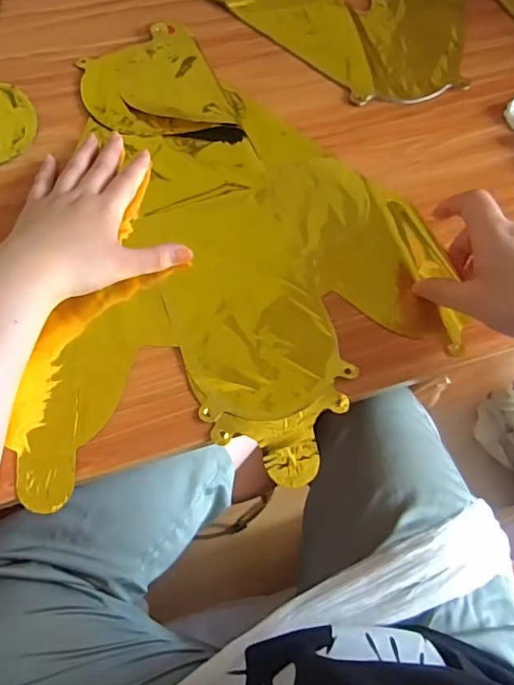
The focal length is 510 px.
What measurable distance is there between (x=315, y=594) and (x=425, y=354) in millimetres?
281

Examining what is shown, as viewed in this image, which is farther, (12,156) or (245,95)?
(245,95)

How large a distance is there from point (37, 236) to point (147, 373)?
4.95 inches

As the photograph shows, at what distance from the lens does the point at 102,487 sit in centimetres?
51.8

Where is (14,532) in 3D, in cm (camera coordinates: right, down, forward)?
(-23.4, 18.2, 47.4)

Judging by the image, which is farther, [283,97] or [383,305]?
[283,97]

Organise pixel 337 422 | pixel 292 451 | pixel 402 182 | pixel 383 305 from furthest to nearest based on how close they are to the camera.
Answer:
pixel 337 422 → pixel 402 182 → pixel 383 305 → pixel 292 451

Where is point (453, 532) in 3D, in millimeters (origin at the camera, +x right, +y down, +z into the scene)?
(197, 192, 552)

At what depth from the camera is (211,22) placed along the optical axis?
0.515m

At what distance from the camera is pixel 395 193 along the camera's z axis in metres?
0.459

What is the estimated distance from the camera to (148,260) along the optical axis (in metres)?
0.393

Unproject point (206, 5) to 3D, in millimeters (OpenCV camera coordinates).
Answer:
(-54, -349, 521)

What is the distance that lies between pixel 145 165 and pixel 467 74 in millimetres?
333

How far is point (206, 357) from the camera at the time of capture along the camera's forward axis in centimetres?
38.8

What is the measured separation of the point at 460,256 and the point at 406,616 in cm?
34.1

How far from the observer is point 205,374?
38.3 centimetres

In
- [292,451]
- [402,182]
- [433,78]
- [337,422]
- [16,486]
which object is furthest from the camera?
[337,422]

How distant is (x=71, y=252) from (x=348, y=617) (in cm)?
42.3

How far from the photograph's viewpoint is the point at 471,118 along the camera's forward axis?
510mm

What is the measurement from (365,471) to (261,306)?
0.275 meters

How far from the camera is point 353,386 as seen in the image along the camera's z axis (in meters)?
0.394

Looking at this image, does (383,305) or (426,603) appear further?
(426,603)

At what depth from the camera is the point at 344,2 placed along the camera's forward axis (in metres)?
0.544
